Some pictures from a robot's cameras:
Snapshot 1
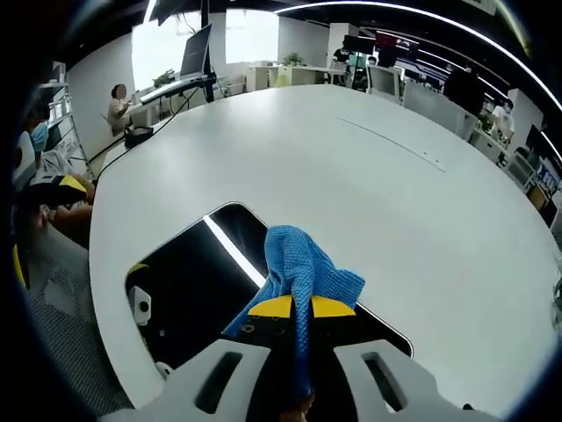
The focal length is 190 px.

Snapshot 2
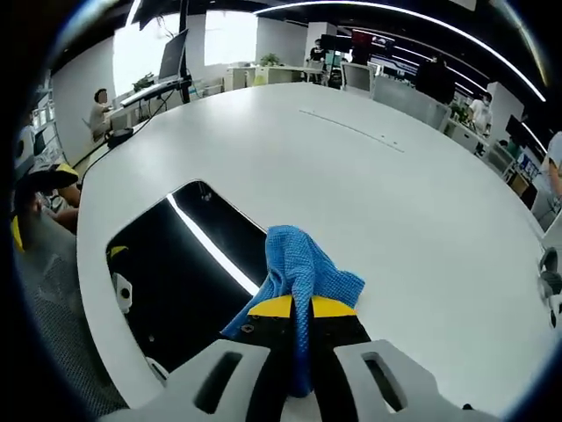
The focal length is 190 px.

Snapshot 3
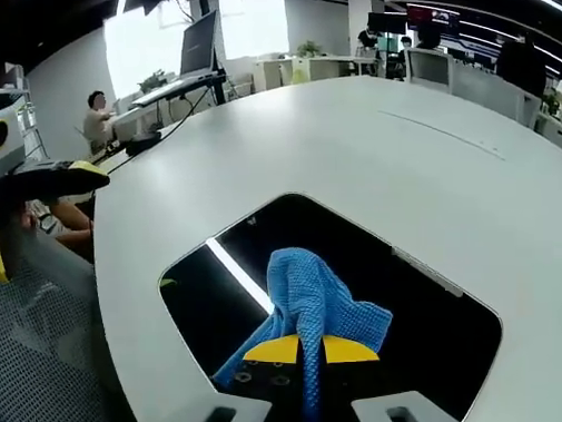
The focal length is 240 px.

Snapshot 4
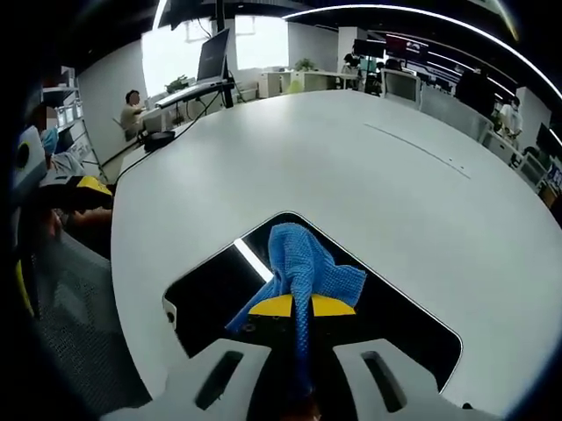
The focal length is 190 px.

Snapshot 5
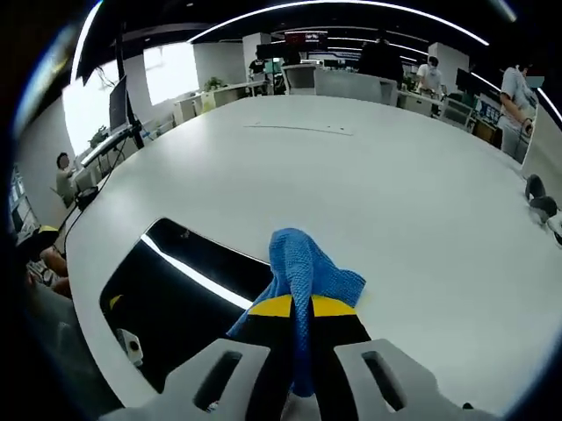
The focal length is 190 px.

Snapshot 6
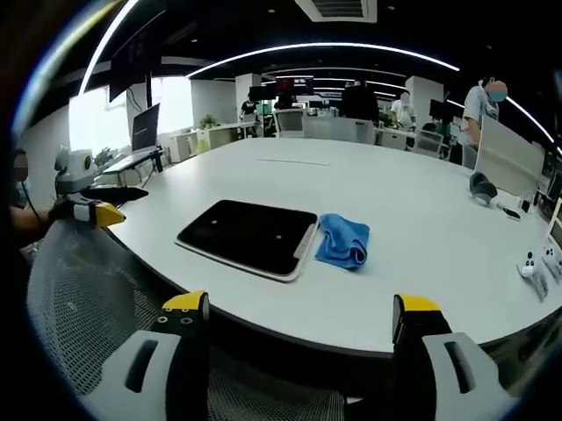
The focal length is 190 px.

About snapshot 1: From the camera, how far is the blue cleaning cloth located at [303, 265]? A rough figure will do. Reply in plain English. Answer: The blue cleaning cloth located at [303, 265] sits about 12 cm away.
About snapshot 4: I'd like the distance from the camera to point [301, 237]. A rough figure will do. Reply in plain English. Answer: It's roughly 14 cm from the lens.
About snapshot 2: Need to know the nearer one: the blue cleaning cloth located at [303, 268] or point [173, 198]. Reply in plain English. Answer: The blue cleaning cloth located at [303, 268], it seems.
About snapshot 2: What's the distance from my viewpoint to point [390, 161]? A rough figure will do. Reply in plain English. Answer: 30 cm from the camera.
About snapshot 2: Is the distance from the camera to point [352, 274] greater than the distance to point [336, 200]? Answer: no
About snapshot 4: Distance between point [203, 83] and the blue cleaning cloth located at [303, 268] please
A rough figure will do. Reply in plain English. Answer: Estimated: 89 cm.
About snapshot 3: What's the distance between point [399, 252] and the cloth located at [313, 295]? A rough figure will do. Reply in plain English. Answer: Approximately 9 cm.
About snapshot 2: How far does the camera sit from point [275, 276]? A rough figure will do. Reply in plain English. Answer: Around 12 cm.
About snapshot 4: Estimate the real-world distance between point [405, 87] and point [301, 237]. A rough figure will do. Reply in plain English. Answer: Looks like 201 cm.
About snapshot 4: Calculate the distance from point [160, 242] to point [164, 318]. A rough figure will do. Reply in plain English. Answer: Somewhere around 9 cm.
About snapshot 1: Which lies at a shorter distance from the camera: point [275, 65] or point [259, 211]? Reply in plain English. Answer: The closer one is point [259, 211].
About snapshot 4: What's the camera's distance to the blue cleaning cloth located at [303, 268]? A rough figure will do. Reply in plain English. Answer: 12 cm from the camera.
